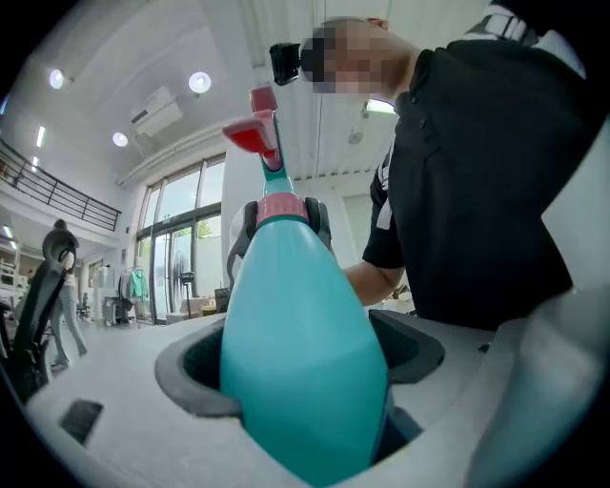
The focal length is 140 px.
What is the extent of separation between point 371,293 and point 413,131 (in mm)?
347

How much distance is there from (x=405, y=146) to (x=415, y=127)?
0.04 metres

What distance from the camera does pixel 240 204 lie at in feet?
3.74

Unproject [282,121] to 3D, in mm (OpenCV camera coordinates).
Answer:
(-291, -1584, 1530)

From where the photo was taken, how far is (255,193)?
1143mm

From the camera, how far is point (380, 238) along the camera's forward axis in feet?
1.00

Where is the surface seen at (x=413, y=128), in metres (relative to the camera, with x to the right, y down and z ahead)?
(0.198, -0.212, 0.184)

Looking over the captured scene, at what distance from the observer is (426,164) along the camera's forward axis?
0.559ft

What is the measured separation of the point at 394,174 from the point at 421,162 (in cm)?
6.4

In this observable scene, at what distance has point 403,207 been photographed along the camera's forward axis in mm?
219

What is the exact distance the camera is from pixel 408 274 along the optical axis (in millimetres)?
233

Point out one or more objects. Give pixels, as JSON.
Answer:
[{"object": "pink collar", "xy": [280, 209]}]

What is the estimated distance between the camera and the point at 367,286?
310 mm

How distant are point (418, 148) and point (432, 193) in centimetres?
8.6

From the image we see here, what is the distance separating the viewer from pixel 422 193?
18.2 cm
